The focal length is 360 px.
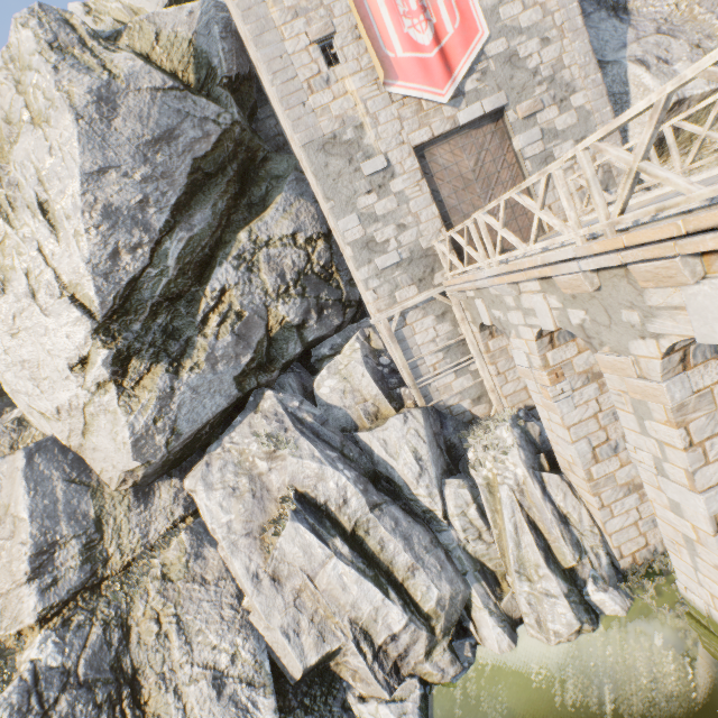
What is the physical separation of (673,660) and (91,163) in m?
17.8

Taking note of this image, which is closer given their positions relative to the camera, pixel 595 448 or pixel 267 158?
pixel 595 448

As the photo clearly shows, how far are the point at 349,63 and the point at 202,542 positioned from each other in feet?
47.2

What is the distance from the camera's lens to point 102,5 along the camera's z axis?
13.4m

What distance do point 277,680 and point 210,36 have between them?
61.7 ft

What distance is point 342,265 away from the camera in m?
12.5

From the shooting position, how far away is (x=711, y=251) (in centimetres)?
362

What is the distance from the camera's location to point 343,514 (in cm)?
959

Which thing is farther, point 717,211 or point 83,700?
point 83,700

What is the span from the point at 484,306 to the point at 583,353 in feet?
8.40

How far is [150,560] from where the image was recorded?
33.9 feet

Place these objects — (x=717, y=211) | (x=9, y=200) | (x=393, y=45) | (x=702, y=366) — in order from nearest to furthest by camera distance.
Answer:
(x=717, y=211) < (x=702, y=366) < (x=393, y=45) < (x=9, y=200)

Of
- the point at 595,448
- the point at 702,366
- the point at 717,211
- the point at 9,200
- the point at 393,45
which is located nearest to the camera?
the point at 717,211

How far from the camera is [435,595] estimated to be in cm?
884

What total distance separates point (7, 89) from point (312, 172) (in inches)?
393

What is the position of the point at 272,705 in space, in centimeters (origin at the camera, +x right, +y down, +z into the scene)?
(-207, 822, 853)

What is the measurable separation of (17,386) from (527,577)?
1596 cm

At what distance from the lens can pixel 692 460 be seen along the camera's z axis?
520cm

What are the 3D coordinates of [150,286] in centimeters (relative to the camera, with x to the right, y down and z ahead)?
(-597, -208, 1030)

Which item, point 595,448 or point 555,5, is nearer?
point 595,448

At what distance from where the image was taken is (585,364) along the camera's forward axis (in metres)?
8.08

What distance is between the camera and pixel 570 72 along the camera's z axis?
10.6 meters

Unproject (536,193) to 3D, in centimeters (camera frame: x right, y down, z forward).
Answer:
(546, -508, 1102)
